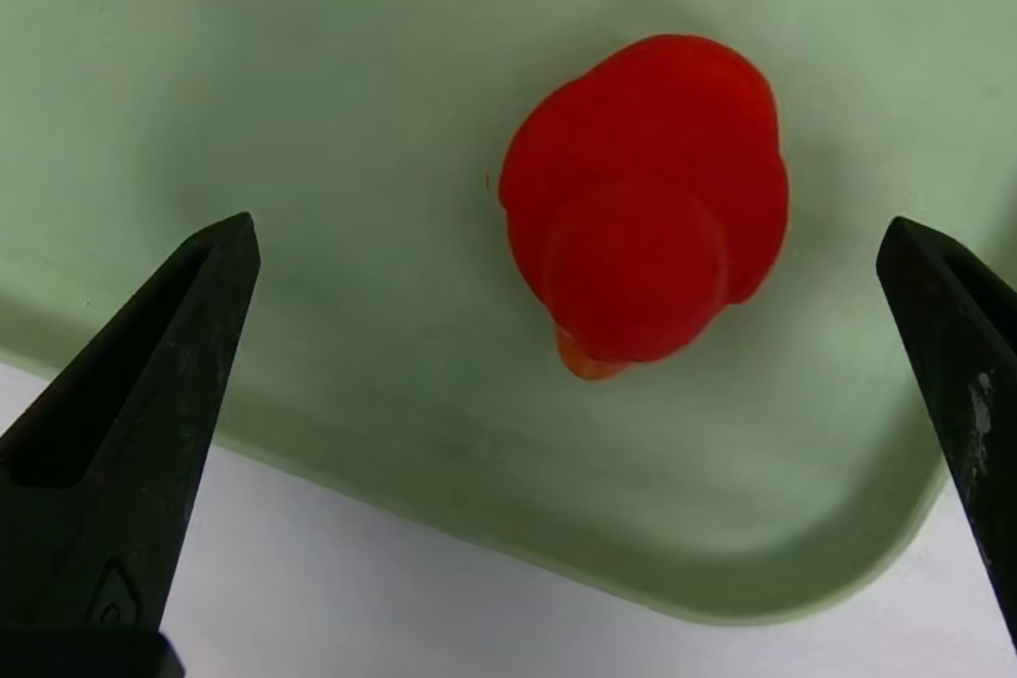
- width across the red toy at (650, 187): 1.7 inches
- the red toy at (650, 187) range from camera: 4.4 inches
